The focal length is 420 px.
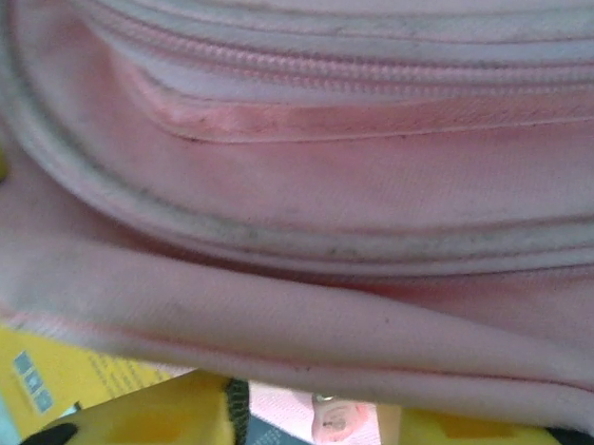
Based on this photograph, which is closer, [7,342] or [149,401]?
[149,401]

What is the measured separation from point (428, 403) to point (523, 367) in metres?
0.016

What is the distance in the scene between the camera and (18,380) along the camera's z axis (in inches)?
11.42

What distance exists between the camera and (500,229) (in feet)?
0.223

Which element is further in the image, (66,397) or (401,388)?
(66,397)

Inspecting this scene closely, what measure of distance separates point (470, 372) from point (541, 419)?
1.2cm

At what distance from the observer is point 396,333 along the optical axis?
65 millimetres

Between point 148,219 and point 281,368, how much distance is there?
35mm

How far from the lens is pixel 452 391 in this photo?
2.49 inches

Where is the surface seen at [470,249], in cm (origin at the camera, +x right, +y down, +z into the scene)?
(2.9, 0.4, 6.8)

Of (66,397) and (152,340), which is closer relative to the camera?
(152,340)

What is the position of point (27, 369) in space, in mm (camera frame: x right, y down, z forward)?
(-185, 101, 288)

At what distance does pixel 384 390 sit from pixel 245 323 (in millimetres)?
25

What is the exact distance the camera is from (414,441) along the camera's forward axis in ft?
0.203

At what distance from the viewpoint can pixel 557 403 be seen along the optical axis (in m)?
0.061

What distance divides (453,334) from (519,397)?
0.044 feet

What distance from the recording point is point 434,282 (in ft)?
0.235

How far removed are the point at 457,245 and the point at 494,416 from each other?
2.7cm

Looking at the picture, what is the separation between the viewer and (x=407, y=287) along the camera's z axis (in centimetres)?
7.2

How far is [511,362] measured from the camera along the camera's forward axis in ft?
0.206

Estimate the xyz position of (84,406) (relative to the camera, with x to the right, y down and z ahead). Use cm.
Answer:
(-13.9, 12.0, 27.3)
